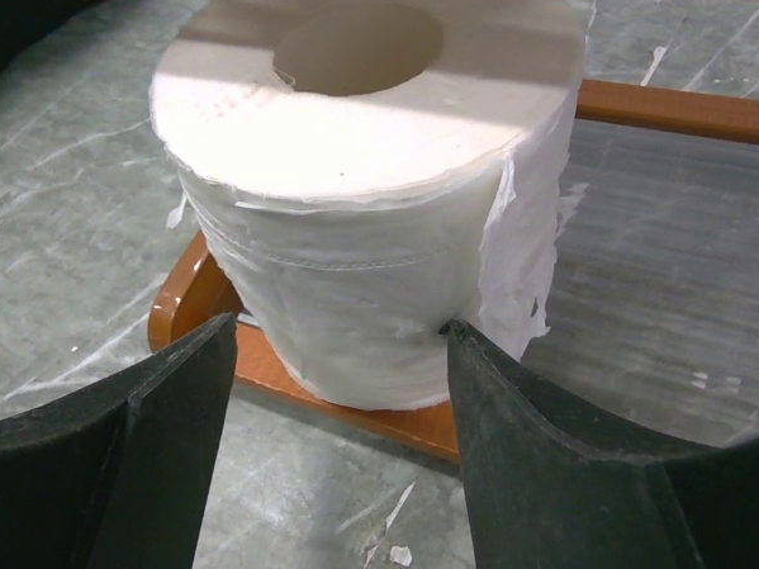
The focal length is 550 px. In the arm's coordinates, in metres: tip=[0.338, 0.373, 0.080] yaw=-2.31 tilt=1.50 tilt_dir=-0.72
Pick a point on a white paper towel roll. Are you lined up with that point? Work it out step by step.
White paper towel roll: at (351, 62)
Going straight down, the gripper lands at: (338, 331)
Gap right in the picture ≈ 0.013 m
Gap up in the picture ≈ 0.045 m
Picture right, in the arm's axes = (cos(yaw), sin(yaw)) = (cos(-2.31), sin(-2.31)) = (-0.674, -0.739)
Picture up, in the arm's axes = (-sin(yaw), cos(yaw)) = (0.739, -0.674)
Move = gap right × picture right + gap up × picture up = 0.013 × (-0.674, -0.739) + 0.045 × (0.739, -0.674) = (0.024, -0.040) m
Target = tip + move = (0.338, 0.373) + (0.024, -0.040) = (0.362, 0.333) m
Distance to move = √(0.024² + (-0.040)²) = 0.047 m
Lined up (within 0.02 m)? 0.047 ≥ 0.02, so no
